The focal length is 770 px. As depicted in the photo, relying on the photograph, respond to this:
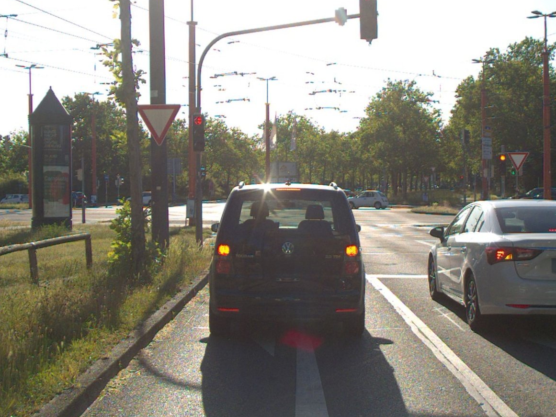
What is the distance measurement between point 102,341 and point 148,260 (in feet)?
17.3

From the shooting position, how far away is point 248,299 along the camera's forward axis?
7947mm

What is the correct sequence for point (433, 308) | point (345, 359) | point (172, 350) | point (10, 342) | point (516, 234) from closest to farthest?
point (10, 342) → point (345, 359) → point (172, 350) → point (516, 234) → point (433, 308)

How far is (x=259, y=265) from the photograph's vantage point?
808cm

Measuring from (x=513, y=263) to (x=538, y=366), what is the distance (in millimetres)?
1414

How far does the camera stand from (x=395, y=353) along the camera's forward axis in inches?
293

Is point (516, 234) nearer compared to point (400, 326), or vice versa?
point (516, 234)

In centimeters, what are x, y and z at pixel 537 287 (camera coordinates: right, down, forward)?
(272, 79, 807)

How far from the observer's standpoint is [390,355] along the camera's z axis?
743 centimetres

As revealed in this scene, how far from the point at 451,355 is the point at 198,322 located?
130 inches

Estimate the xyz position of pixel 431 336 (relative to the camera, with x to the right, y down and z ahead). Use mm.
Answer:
(1658, 1319, 8363)

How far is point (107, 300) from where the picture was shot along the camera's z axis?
897cm

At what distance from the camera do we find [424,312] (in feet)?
33.3

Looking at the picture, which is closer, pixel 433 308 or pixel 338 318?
pixel 338 318

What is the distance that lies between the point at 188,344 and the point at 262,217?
1.60 meters

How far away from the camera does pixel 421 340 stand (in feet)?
26.9

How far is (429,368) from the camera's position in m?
6.89

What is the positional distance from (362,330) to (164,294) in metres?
3.32

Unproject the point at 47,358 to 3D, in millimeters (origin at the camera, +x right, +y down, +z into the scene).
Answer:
(-1858, 1152, 6296)

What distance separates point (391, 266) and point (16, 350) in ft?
38.0

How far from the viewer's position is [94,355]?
6582mm

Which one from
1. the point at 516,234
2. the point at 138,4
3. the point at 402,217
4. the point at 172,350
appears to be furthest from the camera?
the point at 402,217

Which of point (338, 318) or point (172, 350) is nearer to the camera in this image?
point (172, 350)
